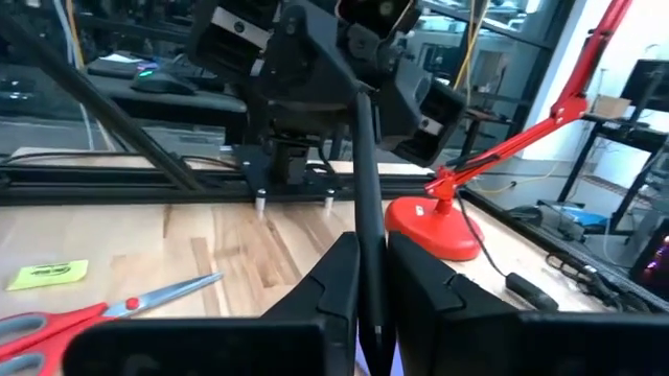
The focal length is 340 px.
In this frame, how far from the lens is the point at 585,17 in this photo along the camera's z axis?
479.9 centimetres

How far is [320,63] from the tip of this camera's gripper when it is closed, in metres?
0.11

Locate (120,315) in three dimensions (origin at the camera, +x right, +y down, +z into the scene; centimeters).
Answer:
(-17.0, 9.8, 25.9)

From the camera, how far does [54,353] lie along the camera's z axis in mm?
218

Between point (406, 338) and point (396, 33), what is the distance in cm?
20.7

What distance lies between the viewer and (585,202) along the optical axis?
367.8 cm

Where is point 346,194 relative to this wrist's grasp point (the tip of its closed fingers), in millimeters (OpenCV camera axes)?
(-2, -10, 448)

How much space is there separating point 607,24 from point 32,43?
657 millimetres

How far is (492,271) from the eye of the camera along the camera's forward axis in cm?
45.1

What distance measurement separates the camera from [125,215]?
1.284ft

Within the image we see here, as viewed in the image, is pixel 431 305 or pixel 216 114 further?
pixel 216 114

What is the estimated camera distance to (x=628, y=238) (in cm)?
285.1

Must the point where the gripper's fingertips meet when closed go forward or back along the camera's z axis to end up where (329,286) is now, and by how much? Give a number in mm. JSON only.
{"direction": "back", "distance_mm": 40}

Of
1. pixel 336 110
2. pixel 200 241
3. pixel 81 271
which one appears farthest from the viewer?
pixel 200 241

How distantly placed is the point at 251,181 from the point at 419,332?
447 mm

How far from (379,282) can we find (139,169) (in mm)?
462

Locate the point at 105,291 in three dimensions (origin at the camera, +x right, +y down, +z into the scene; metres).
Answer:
(-0.200, 0.087, 0.284)

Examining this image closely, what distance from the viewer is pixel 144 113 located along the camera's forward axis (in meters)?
0.68

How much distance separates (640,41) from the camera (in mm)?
3773

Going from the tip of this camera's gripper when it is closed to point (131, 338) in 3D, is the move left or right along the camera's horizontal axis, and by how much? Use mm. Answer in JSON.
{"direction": "left", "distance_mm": 32}

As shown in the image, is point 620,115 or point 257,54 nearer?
point 257,54

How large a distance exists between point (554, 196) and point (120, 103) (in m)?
4.24

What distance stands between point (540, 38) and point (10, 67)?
240.11 inches

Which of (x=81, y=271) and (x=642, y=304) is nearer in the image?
(x=81, y=271)

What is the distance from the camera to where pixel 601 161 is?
169.48 inches

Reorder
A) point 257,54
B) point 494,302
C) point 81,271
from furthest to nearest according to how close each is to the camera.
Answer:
point 81,271, point 257,54, point 494,302

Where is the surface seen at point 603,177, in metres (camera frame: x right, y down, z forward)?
(3.273, -0.154, 4.198)
